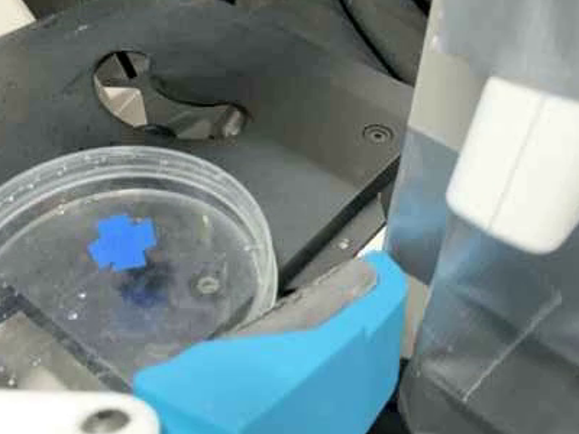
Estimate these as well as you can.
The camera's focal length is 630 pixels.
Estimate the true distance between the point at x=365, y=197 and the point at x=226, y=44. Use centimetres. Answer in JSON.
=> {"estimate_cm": 11.2}
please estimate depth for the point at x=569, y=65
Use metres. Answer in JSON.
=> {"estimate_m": 0.085}
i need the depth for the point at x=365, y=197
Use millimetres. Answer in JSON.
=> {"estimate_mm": 234}
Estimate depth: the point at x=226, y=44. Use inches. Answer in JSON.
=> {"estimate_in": 11.6}
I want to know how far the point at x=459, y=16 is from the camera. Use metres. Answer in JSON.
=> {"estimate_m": 0.097}
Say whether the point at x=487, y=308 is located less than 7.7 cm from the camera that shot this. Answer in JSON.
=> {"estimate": false}
